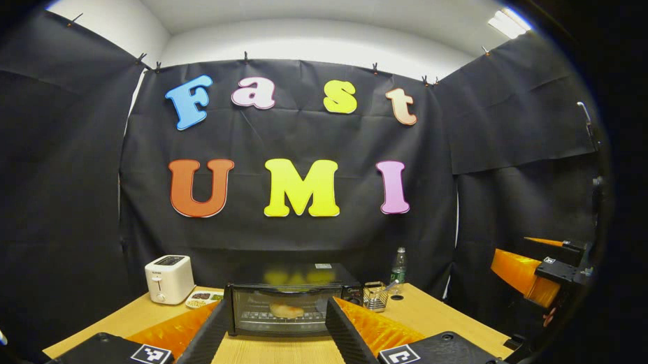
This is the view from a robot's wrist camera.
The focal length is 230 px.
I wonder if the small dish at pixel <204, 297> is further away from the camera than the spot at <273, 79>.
No
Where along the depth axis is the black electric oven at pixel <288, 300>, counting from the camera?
About 17.3 inches
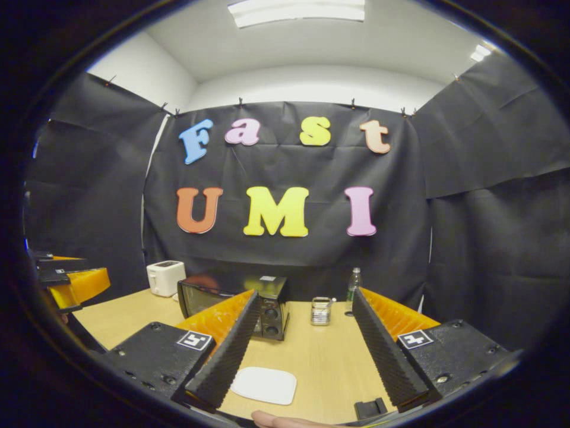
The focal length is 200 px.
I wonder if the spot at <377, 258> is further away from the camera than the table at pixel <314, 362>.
Yes
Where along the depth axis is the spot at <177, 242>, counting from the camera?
About 43.6 inches
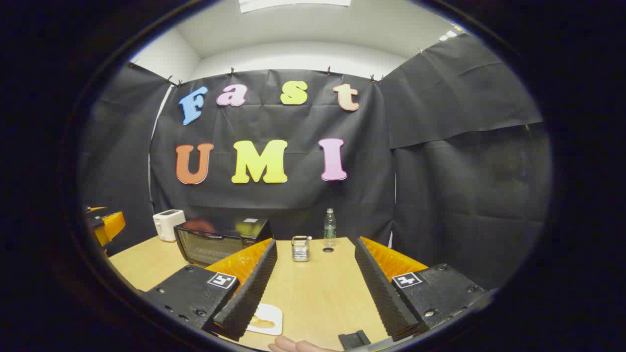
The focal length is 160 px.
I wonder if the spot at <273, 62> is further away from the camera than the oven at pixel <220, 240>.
Yes
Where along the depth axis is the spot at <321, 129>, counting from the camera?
About 41.0 inches
